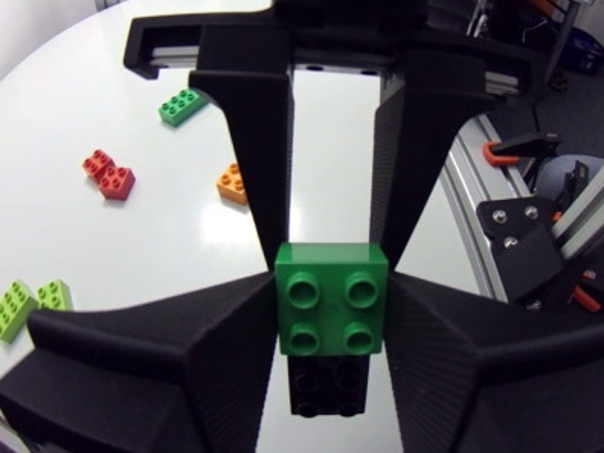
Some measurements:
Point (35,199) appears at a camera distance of 34.7 cm.
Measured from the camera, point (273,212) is 10.8 cm away.
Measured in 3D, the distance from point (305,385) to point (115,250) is 26.9 cm.
